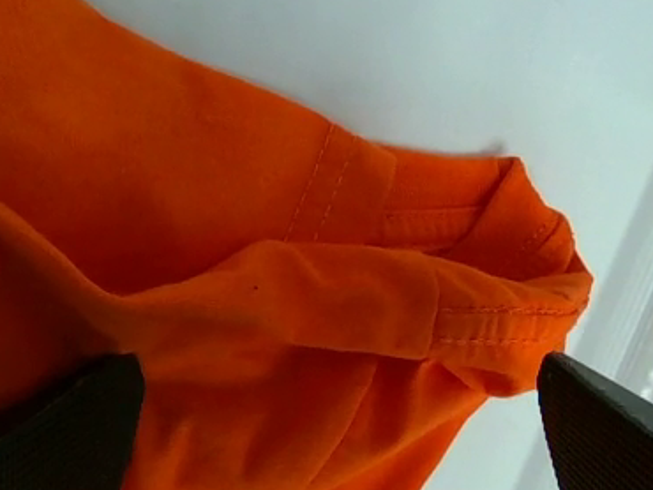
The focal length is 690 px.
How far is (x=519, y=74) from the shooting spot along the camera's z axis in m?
0.202

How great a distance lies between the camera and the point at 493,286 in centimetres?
16.6

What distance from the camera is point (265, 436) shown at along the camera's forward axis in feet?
0.493

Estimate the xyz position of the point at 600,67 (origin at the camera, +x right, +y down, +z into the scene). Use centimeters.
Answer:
(8.9, -5.7, 22.3)

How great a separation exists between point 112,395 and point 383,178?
79 mm

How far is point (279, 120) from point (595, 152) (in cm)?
13.3

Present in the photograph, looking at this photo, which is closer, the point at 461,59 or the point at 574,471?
the point at 574,471

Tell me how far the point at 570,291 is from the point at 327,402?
80mm

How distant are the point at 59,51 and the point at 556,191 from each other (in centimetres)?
16.3

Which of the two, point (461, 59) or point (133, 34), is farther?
point (461, 59)

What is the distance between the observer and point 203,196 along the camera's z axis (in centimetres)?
13.9

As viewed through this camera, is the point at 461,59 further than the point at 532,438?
No

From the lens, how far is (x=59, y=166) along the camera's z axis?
122 mm

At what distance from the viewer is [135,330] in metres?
0.128

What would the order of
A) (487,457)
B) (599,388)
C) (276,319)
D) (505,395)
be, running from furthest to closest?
(487,457)
(505,395)
(276,319)
(599,388)

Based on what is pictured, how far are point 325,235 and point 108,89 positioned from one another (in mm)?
57

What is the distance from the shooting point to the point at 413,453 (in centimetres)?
18.7

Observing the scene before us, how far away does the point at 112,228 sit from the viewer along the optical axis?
0.130m

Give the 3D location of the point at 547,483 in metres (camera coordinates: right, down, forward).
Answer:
(0.092, 0.100, 0.281)

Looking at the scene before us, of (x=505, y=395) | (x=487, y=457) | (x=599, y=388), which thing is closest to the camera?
(x=599, y=388)

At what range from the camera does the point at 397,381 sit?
16.8 cm

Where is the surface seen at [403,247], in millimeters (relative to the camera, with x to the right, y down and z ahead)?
(20, 1, 175)

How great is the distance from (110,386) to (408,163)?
0.302 feet
